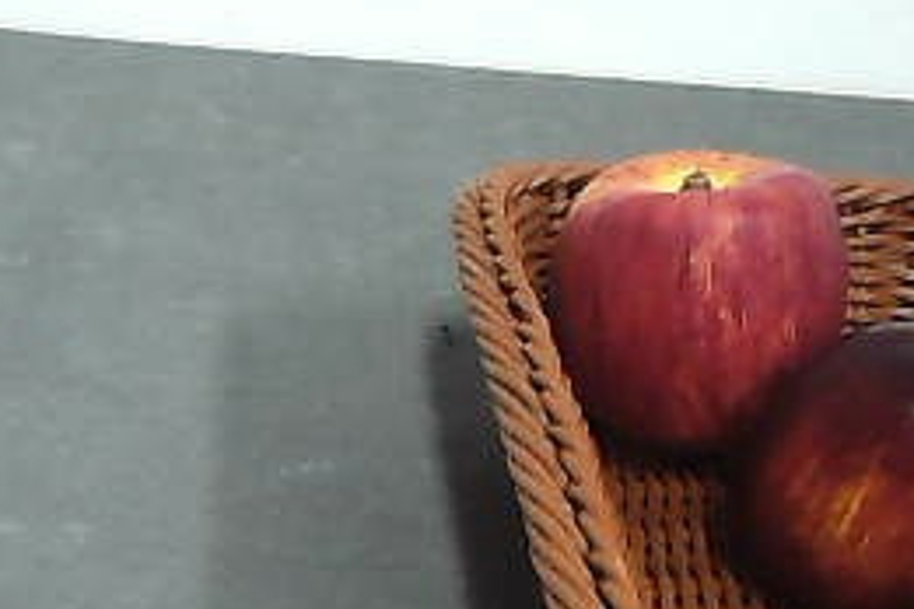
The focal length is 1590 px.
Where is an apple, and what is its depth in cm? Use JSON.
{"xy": [698, 260], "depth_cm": 36.1}
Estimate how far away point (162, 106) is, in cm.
64.4
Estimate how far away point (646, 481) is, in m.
0.390
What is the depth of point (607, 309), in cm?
37.4
